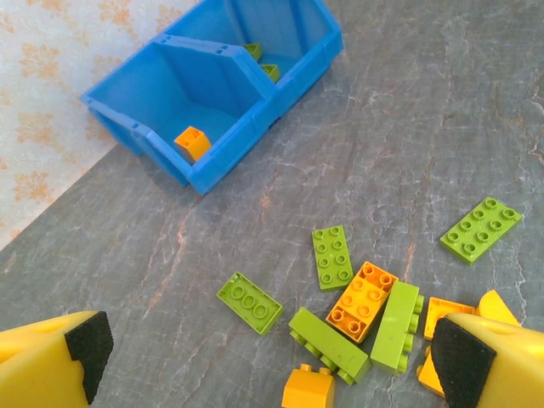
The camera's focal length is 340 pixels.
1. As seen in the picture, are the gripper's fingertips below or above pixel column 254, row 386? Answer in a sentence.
In the picture, the gripper's fingertips are above pixel column 254, row 386.
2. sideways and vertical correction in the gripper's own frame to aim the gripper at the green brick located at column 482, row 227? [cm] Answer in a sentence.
The alignment correction needed for the green brick located at column 482, row 227 in the gripper frame is 18.4 centimeters right and 7.3 centimeters down.
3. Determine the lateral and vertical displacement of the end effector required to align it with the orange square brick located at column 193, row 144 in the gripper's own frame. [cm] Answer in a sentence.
The sideways and vertical offset from the gripper's axis to the orange square brick located at column 193, row 144 is 10.4 centimeters left and 4.7 centimeters down.
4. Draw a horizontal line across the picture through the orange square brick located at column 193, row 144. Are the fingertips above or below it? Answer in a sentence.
The fingertips appear below the orange square brick located at column 193, row 144 in the picture.
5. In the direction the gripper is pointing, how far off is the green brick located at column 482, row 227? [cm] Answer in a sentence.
Along where the gripper points, the separation between its tips and the green brick located at column 482, row 227 is 18.7 centimeters.
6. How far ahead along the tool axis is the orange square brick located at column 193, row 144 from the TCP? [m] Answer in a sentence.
The approach-axis offset between the TCP and the orange square brick located at column 193, row 144 is 0.357 meters.
